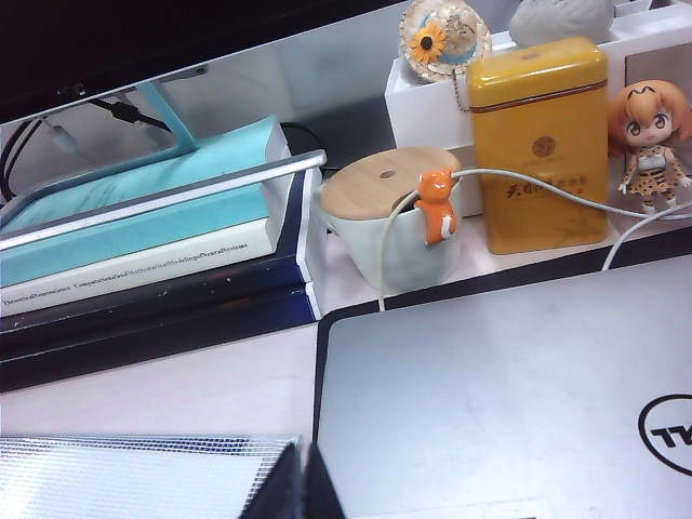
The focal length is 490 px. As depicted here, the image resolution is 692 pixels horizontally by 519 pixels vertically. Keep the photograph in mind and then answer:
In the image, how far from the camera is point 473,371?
0.254 m

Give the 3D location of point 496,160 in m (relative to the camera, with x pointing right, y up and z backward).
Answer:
(0.099, 0.067, -0.337)

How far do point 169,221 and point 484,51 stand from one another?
0.883 feet

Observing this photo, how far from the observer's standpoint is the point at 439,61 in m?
0.367

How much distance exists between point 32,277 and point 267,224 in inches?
7.53

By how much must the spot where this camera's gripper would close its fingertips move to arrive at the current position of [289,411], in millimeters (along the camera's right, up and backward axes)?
(-29, -56, -203)

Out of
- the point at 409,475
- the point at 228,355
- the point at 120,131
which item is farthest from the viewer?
the point at 120,131

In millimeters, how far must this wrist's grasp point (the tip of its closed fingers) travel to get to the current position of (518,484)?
142

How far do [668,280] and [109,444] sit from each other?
1.141ft

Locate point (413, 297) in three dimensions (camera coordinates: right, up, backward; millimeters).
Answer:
(44, -29, -350)

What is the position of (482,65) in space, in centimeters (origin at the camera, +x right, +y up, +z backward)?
(8.9, 13.1, -33.7)

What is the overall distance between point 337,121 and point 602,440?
0.439 metres

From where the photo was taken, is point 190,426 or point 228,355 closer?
point 190,426

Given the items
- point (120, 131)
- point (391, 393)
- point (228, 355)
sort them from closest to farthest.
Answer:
point (391, 393)
point (228, 355)
point (120, 131)

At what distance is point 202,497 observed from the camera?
0.866 feet

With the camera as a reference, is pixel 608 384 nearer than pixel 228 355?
Yes

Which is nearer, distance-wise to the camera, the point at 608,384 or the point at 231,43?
the point at 608,384

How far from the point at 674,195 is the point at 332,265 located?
0.259 m

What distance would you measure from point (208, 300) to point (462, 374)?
0.202 metres

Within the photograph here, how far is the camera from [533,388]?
0.774ft

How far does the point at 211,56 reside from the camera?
1.212 ft

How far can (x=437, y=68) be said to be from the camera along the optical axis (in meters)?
0.369

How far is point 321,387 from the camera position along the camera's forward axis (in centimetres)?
28.0

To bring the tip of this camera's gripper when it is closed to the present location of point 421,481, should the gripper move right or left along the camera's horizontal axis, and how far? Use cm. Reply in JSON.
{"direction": "right", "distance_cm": 3.9}

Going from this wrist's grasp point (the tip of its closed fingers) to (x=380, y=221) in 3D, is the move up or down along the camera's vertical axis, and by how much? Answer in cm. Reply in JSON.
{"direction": "up", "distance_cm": 6.1}

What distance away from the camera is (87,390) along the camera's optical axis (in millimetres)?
369

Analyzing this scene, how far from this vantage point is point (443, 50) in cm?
36.4
